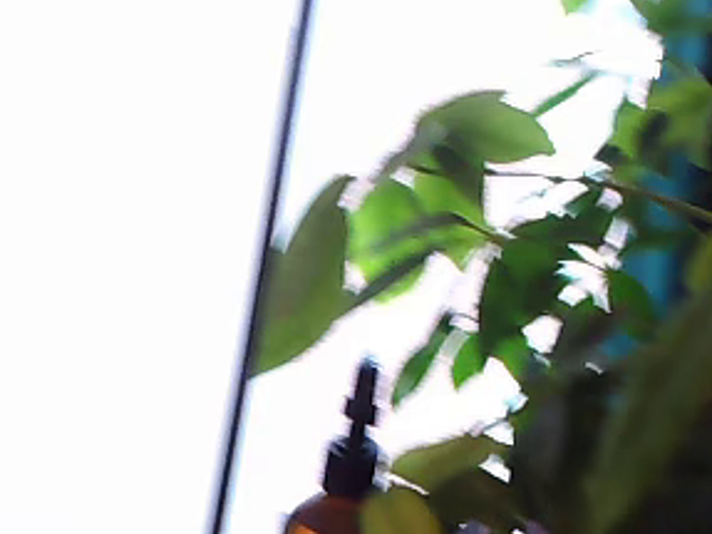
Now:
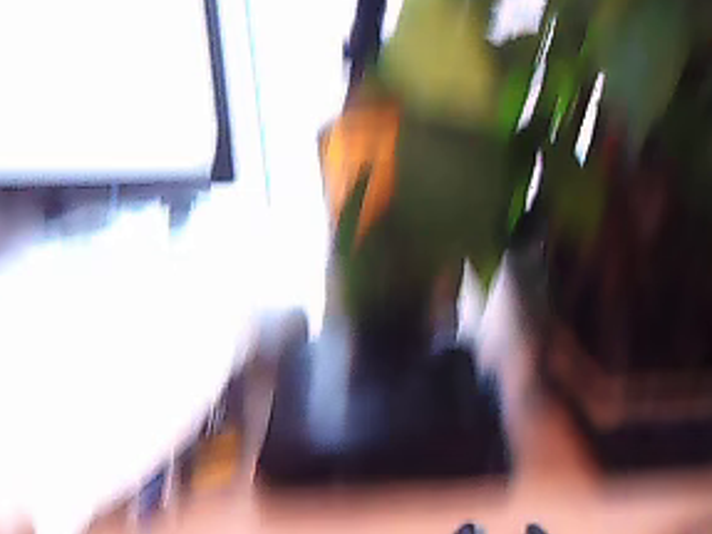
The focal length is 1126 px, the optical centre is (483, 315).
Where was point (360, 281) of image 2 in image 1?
out of view
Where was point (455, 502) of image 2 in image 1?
out of view
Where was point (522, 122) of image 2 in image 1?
out of view
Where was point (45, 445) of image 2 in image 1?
out of view
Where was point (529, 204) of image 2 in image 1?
out of view
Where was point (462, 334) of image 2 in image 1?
out of view
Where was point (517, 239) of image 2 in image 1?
out of view
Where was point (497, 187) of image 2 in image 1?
out of view
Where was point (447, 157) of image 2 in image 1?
out of view
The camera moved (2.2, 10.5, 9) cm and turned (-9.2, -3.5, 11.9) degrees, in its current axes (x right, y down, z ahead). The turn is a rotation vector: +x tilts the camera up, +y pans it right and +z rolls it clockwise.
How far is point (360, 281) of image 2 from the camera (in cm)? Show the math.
Same point in image 1: out of view, so can't triangulate
Depth by eye ≈ 48.8 cm
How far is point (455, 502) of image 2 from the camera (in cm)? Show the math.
Same point in image 1: out of view, so can't triangulate
Depth by eye ≈ 41.2 cm
